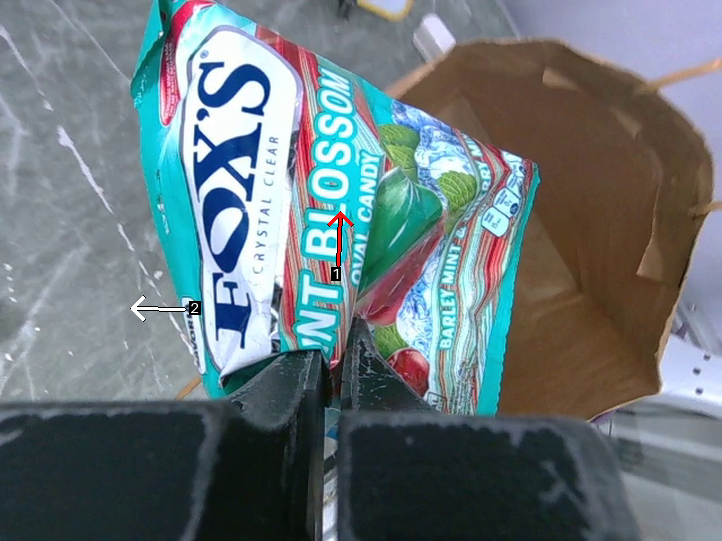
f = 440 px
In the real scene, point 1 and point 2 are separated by 15.3 in, point to point.
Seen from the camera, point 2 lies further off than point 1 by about 12.5 in.
